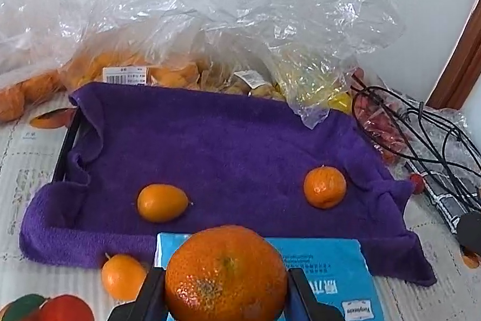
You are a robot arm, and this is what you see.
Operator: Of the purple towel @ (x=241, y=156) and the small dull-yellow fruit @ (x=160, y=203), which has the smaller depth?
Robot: The small dull-yellow fruit.
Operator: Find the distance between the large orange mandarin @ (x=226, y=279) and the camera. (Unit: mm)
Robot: 99 mm.
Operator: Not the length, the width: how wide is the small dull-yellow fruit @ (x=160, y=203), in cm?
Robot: 4.3 cm.
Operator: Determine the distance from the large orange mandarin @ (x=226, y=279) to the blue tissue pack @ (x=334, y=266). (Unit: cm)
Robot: 14.5 cm.
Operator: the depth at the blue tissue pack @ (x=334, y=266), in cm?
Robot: 21.9 cm.
